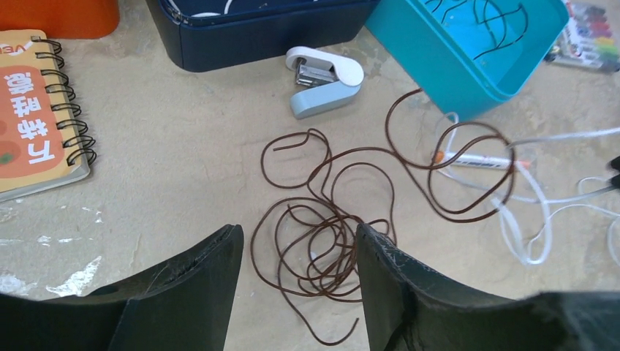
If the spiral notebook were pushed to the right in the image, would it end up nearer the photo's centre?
yes
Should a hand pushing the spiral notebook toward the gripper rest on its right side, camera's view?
no
